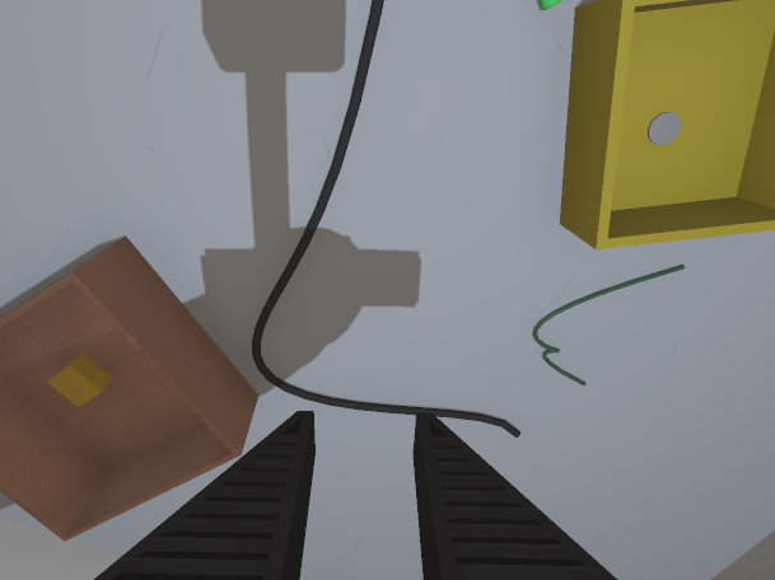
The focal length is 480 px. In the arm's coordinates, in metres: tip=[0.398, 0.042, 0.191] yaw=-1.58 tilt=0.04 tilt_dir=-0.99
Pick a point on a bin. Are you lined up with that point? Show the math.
Bin: at (689, 82)
Spot straight below the gripper: (357, 232)
Gap right in the picture ≈ 0.206 m
Gap up in the picture ≈ 0.099 m
Picture right, in the arm's axes = (cos(yaw), sin(yaw)) = (cos(-1.58), sin(-1.58)) = (-0.009, -1.000)
Picture up, in the arm's axes = (-sin(yaw), cos(yaw)) = (1.000, -0.009)
Move = gap right * picture right + gap up * picture up = 0.206 * (-0.009, -1.000) + 0.099 * (1.000, -0.009) = (0.097, -0.207) m
Goal = tip + move = (0.398, 0.042) + (0.097, -0.207) = (0.495, -0.165) m
Distance to move = sqrt(0.097^2 + (-0.207)^2) = 0.229 m
Lined up (within 0.02 m)? 0.229 >= 0.02, so no
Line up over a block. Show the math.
Block: at (80, 379)
Spot straight below the gripper: (357, 232)
Gap right in the picture ≈ -0.207 m
Gap up in the picture ≈ -0.109 m
Picture right, in the arm's axes = (cos(yaw), sin(yaw)) = (cos(-1.58), sin(-1.58)) = (-0.009, -1.000)
Picture up, in the arm's axes = (-sin(yaw), cos(yaw)) = (1.000, -0.009)
Move = gap right * picture right + gap up * picture up = -0.207 * (-0.009, -1.000) + (-0.109) * (1.000, -0.009) = (-0.107, 0.208) m
Goal = tip + move = (0.398, 0.042) + (-0.107, 0.208) = (0.291, 0.250) m
Distance to move = sqrt((-0.107)^2 + 0.208^2) = 0.234 m
Lined up before the move (within 0.02 m)? 0.234 >= 0.02, so no
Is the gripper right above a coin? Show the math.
Coin: at (663, 129)
Spot straight below the gripper: (357, 232)
Gap right in the picture ≈ 0.196 m
Gap up in the picture ≈ 0.071 m
Picture right, in the arm's axes = (cos(yaw), sin(yaw)) = (cos(-1.58), sin(-1.58)) = (-0.009, -1.000)
Picture up, in the arm's axes = (-sin(yaw), cos(yaw)) = (1.000, -0.009)
Move = gap right * picture right + gap up * picture up = 0.196 * (-0.009, -1.000) + 0.071 * (1.000, -0.009) = (0.069, -0.197) m
Goal = tip + move = (0.398, 0.042) + (0.069, -0.197) = (0.467, -0.155) m
Distance to move = sqrt(0.069^2 + (-0.197)^2) = 0.209 m
Lined up (within 0.02 m)? 0.209 >= 0.02, so no
